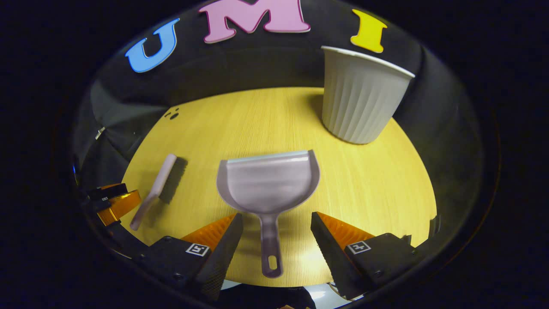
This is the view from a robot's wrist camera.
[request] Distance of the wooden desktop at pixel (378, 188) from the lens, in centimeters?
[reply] 20.0 cm
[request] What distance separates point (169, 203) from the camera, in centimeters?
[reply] 20.9 cm
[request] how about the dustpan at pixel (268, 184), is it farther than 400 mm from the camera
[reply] no
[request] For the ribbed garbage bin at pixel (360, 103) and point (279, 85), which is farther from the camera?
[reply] point (279, 85)
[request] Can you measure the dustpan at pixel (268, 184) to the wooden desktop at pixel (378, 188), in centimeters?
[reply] 20.7 cm
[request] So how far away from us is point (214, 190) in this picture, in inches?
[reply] 8.9 in
